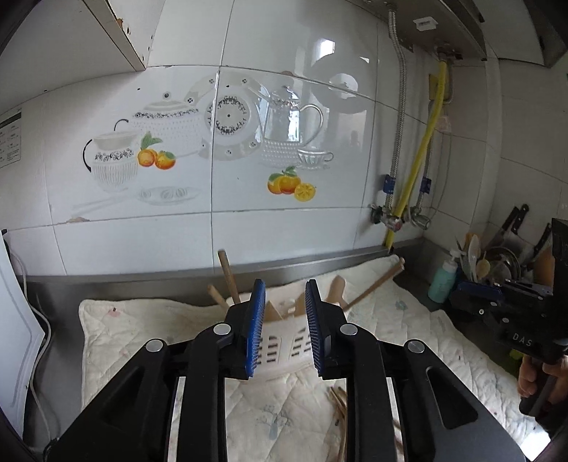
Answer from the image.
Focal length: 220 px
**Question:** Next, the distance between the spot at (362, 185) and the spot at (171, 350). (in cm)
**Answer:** 48.7 centimeters.

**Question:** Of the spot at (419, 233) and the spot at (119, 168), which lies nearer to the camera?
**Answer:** The spot at (119, 168).

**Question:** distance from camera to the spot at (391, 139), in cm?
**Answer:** 46.3 centimeters.

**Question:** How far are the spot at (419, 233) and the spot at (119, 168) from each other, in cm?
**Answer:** 80.1 centimeters.

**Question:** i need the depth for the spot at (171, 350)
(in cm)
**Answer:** 6.9 centimeters.

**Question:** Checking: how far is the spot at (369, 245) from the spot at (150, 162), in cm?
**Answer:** 53.2 centimeters.

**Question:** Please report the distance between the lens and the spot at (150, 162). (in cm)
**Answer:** 29.9 centimeters.

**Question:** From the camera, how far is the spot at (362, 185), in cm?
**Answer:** 47.8 centimeters.

